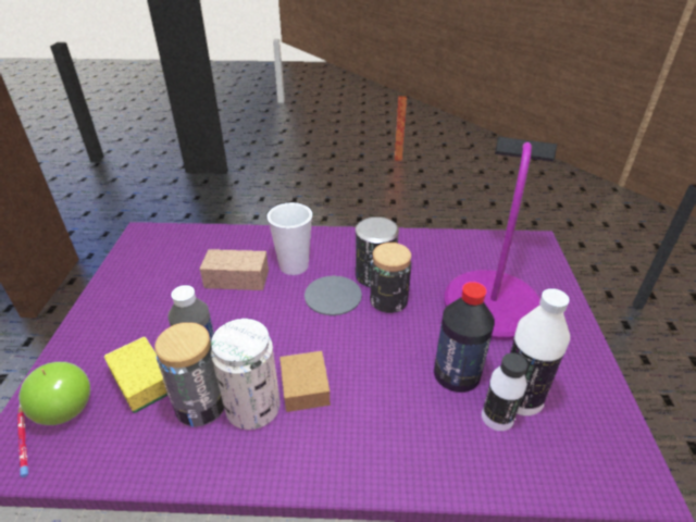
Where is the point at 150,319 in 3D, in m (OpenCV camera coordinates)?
(-0.331, 0.098, 0.842)

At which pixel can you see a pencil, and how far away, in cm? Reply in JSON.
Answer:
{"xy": [22, 444], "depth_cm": 65.1}

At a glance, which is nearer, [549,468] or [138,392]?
[549,468]

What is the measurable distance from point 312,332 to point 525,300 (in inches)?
14.34

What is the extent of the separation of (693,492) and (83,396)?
1.757 metres

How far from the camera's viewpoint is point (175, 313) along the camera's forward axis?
0.707m

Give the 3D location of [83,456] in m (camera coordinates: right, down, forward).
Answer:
(-0.341, 0.252, 0.647)

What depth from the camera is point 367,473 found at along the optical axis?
62.8 centimetres

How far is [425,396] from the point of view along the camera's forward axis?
72.0 centimetres

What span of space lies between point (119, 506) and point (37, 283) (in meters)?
1.871

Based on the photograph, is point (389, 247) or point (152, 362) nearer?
point (152, 362)

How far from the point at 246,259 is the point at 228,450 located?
1.142 ft

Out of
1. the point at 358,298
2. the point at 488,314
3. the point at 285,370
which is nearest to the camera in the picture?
the point at 488,314

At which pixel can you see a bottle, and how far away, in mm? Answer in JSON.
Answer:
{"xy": [505, 393], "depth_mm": 629}

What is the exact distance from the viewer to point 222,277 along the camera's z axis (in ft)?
2.899

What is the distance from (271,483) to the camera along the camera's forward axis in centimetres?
61.8

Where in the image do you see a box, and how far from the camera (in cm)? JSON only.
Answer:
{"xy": [305, 381], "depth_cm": 69.9}

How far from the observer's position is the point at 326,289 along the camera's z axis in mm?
894

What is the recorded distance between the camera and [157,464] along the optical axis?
637mm

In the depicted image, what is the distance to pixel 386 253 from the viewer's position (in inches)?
31.73
